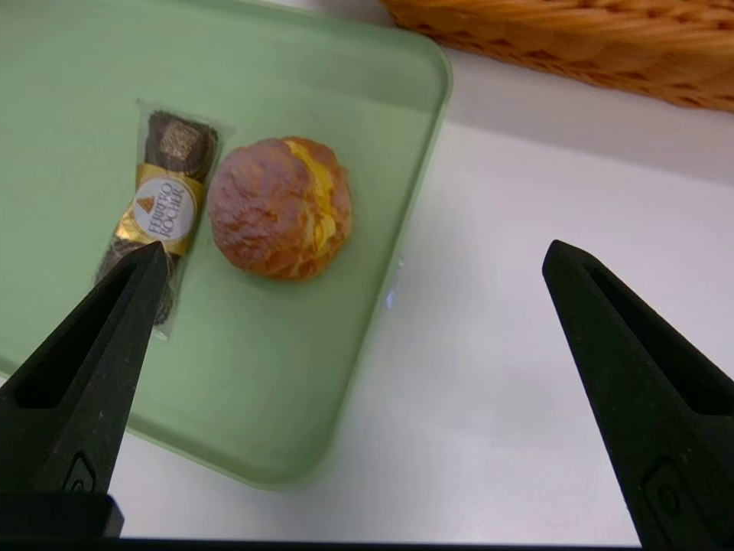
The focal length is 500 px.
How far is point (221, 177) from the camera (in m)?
0.240
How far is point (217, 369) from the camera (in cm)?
27.9
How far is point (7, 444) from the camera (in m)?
0.065
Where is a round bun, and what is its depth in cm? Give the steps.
Position in the image: (277, 190)
Edges: (208, 208), (352, 208)
Size in the image = 352 − 208 = 144 px
Physical size ≈ 7.2 cm
Depth = focal length × physical size / size in the image = 500 × 7.2 / 144 = 25.0 cm
